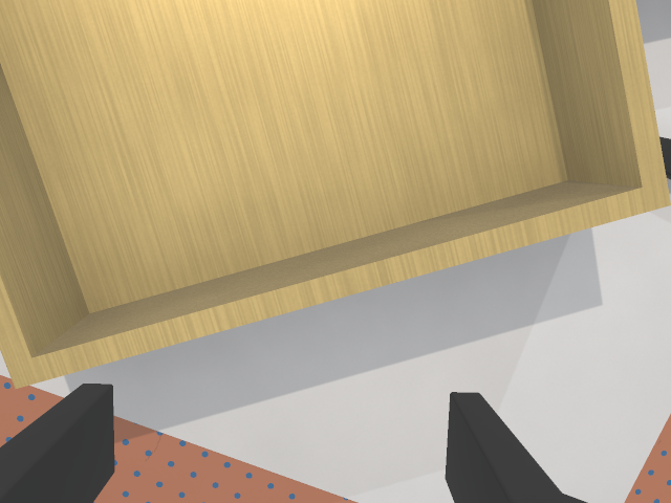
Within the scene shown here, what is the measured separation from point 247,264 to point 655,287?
14.6 cm

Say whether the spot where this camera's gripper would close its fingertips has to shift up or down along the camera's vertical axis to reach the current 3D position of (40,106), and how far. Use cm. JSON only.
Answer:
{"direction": "up", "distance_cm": 8.1}

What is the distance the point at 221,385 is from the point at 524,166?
12.9 centimetres

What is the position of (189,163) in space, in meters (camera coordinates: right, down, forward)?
(-0.048, -0.029, 0.195)

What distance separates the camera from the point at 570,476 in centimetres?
22.5

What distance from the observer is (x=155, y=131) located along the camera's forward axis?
19.3 centimetres

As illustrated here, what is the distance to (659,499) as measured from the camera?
0.230 m

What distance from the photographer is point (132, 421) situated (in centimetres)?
21.1

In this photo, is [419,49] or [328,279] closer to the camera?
[328,279]

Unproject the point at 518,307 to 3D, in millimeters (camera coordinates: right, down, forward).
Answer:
(65, 20, 213)

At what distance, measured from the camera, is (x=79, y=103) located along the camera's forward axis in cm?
19.0

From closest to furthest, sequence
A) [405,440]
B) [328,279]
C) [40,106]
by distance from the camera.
[328,279] → [40,106] → [405,440]

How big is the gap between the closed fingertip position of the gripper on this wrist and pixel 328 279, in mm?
53

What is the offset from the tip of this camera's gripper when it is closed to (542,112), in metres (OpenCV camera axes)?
(0.079, -0.081, 0.086)

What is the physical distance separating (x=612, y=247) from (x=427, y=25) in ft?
0.331

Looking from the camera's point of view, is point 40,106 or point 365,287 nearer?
point 365,287

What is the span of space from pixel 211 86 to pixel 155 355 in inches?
3.68

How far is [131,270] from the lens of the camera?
0.655ft

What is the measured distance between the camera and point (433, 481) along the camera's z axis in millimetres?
222

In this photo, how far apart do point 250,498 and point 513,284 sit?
123 millimetres

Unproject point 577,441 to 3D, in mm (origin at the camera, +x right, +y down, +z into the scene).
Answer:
(90, 71, 223)

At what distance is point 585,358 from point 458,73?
112 mm

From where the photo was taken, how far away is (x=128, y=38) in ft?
0.617

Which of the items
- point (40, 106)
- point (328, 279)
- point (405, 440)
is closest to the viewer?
point (328, 279)

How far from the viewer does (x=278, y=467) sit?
0.217 metres
